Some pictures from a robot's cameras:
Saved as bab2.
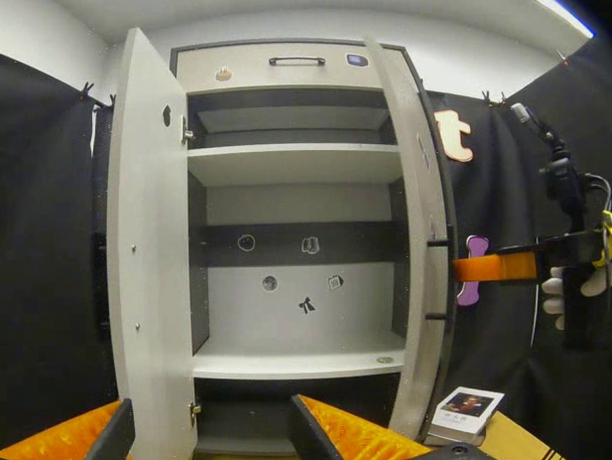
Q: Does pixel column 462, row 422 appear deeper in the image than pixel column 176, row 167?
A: yep
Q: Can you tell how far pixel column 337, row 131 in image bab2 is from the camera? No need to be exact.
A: 799 millimetres
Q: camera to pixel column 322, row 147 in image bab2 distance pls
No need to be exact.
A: 542 millimetres
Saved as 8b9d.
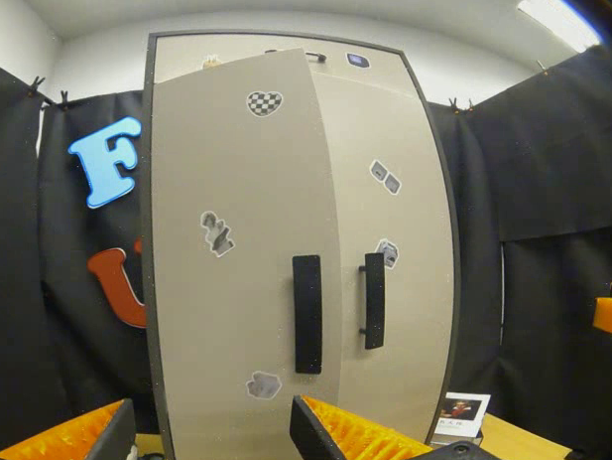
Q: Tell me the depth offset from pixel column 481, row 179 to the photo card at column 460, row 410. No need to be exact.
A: -547 millimetres
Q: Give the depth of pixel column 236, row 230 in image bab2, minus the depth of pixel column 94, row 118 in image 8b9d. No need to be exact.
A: -128 millimetres
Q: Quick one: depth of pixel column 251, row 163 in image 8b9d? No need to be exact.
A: 356 millimetres
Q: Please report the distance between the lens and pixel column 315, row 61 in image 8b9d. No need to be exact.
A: 502 millimetres
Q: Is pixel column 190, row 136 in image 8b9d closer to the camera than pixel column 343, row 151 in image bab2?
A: yep
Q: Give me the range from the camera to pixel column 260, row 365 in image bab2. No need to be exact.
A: 536 millimetres
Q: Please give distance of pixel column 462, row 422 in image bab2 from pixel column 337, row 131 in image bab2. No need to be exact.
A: 852 millimetres
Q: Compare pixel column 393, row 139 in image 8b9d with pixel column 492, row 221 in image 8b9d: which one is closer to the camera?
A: pixel column 393, row 139 in image 8b9d
